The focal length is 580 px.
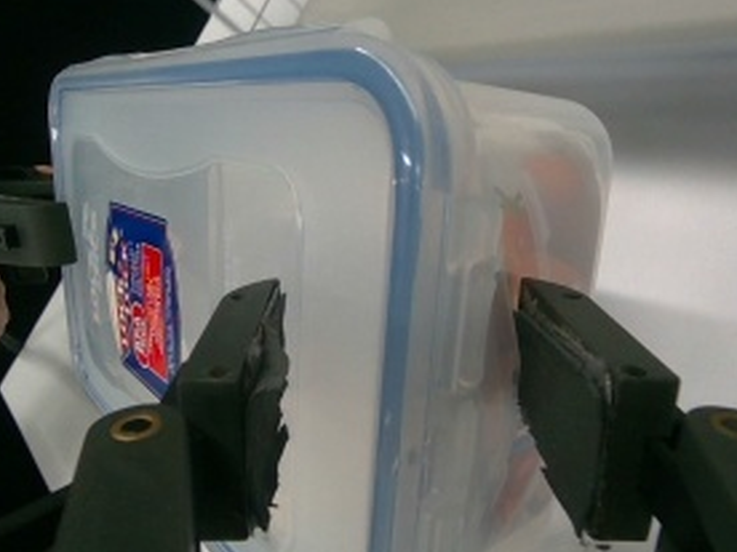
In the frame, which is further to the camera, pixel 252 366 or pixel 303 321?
pixel 303 321

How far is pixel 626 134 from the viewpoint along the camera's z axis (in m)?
0.196

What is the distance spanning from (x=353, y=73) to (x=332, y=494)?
0.069m

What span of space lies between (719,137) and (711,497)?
0.149 meters

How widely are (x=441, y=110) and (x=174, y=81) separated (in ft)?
0.310

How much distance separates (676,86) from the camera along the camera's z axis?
0.192 meters

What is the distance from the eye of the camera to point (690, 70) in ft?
0.625

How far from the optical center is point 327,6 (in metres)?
0.365

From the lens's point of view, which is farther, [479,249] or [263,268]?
[263,268]

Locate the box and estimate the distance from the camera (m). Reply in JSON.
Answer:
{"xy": [244, 161], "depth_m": 0.120}

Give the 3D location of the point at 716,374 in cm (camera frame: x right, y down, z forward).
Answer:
(9.0, 2.6, 15.1)

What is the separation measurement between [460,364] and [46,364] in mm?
430

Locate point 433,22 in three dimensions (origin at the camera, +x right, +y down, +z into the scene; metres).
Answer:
(0.031, -0.121, 0.280)

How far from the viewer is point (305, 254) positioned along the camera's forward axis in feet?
0.333

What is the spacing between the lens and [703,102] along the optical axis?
0.184m

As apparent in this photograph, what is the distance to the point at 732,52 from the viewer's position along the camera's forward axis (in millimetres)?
183

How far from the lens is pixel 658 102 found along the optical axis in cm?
19.4

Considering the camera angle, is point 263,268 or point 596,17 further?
point 596,17
